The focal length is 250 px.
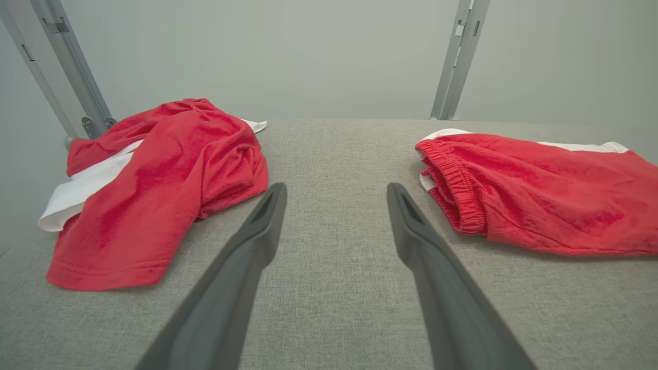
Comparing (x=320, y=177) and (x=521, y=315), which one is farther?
(x=320, y=177)

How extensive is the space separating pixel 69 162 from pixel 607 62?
122.6 centimetres

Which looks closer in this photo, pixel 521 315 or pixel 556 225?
pixel 521 315

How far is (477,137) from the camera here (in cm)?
27.8

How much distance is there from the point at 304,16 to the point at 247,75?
216 mm

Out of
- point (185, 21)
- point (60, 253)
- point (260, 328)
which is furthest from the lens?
point (185, 21)

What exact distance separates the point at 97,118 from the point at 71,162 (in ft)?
1.967

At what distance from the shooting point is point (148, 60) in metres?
0.654

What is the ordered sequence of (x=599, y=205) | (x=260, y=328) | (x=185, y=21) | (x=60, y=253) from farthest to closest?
(x=185, y=21)
(x=599, y=205)
(x=60, y=253)
(x=260, y=328)

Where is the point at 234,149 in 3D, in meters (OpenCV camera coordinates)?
(-0.094, -0.028, 0.252)

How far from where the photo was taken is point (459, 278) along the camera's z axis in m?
0.066

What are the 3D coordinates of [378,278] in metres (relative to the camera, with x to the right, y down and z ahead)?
(0.038, 0.077, 0.190)

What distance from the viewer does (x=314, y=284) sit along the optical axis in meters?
0.187

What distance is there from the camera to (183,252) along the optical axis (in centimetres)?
20.8

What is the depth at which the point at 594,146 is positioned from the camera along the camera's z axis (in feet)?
1.184

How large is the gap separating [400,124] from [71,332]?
0.443 m

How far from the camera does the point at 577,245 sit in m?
0.197

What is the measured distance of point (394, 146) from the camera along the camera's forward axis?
34.4cm

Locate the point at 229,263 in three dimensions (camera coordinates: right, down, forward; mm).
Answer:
(-26, 23, 67)

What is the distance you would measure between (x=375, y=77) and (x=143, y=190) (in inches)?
24.72

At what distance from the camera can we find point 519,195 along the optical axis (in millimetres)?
198

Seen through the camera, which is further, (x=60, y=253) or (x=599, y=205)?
(x=599, y=205)

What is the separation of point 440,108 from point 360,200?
0.634 m
